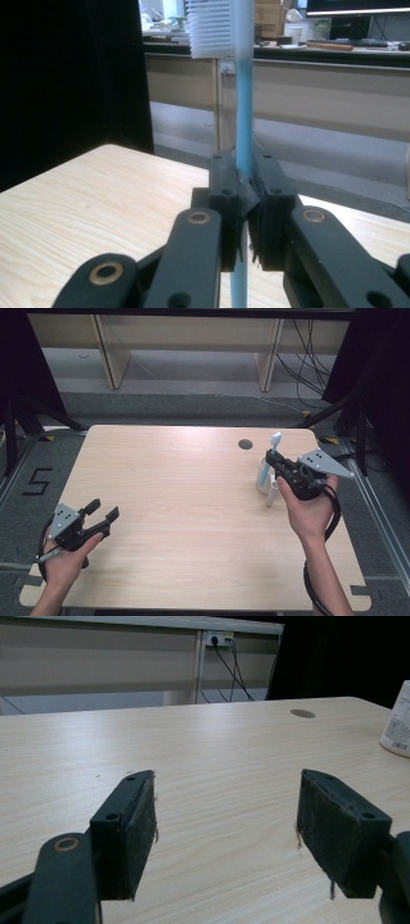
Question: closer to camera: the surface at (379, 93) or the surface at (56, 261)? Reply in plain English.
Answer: Of the surface at (56, 261) and the surface at (379, 93), the one nearer the lens is the surface at (56, 261).

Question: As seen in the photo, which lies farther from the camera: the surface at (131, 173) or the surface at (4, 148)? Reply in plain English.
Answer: Between the surface at (131, 173) and the surface at (4, 148), the one lying at greater depth is the surface at (4, 148).

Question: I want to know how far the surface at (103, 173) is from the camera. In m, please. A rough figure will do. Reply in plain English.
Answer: The estimated depth of the surface at (103, 173) from the camera is 0.59m.

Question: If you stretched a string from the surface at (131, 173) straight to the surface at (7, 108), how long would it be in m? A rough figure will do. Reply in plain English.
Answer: A string stretched from the surface at (131, 173) to the surface at (7, 108) would measure 0.79m.

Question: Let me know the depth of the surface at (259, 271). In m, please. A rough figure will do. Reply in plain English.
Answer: The range from the camera to the surface at (259, 271) is 0.35m.

